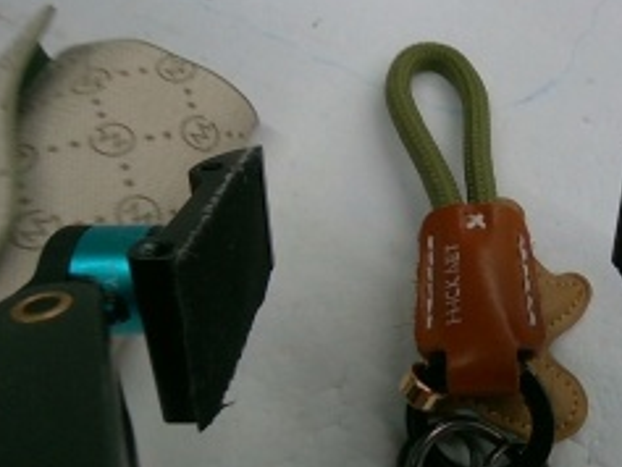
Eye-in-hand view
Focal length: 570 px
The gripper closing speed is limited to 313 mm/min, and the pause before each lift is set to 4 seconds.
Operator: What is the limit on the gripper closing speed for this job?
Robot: The gripper closing speed is limited to 313 mm/min.
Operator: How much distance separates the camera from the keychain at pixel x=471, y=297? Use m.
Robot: Somewhere near 0.107 m.
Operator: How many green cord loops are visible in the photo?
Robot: There is one green cord loop visible.
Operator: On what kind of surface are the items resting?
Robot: The items are resting on a plain white surface.
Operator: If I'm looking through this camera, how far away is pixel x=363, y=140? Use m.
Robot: Around 0.156 m.
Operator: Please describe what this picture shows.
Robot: The picture shows a keychain with a green cord loop and a brown leather holder on a white surface, beside a beige patterned item and a black gripper jaw with a teal fitting.
